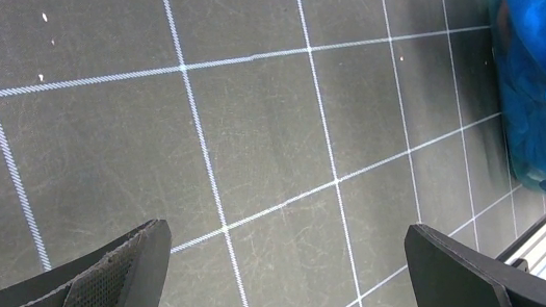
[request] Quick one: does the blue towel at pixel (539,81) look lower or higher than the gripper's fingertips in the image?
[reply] In the image, the blue towel at pixel (539,81) appears higher than the gripper's fingertips.
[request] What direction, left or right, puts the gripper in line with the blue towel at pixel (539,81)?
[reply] Should be right.
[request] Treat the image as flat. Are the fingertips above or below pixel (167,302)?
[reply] In the image, the fingertips are above pixel (167,302).
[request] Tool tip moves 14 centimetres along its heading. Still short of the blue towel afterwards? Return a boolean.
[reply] True
